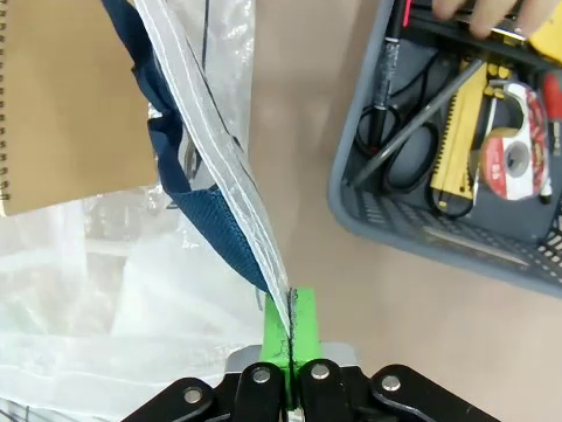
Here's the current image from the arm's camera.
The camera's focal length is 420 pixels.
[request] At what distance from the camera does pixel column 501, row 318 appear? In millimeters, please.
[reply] ~349 millimeters
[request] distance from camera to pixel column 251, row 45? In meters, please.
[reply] ~0.326 meters
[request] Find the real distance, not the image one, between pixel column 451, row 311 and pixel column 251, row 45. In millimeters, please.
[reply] ~286 millimeters
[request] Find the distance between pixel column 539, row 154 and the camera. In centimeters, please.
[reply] ~30.5 centimeters
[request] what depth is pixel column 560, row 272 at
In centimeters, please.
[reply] ~26.8 centimeters
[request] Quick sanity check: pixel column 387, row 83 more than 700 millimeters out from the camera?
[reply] no
